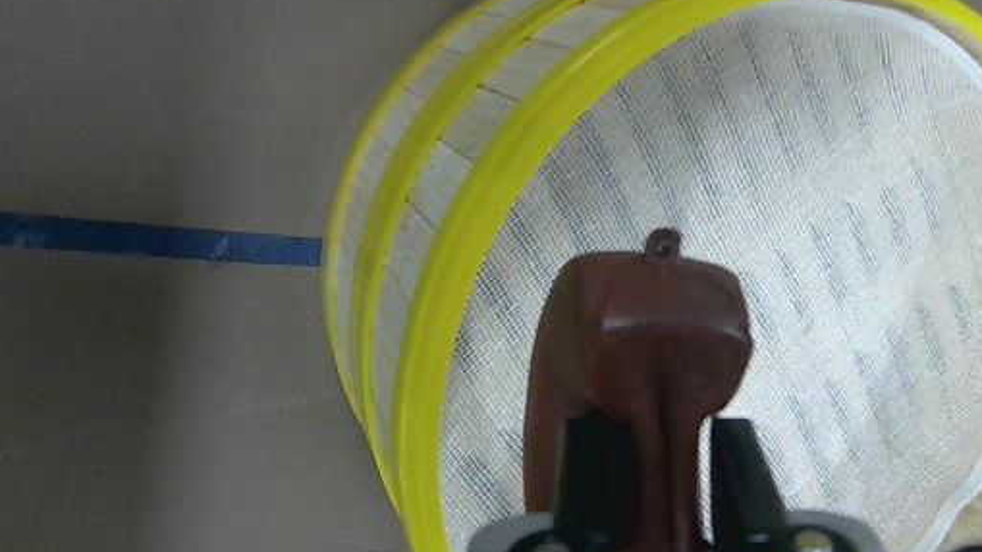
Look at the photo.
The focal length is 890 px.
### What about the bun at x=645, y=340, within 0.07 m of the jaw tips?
Yes

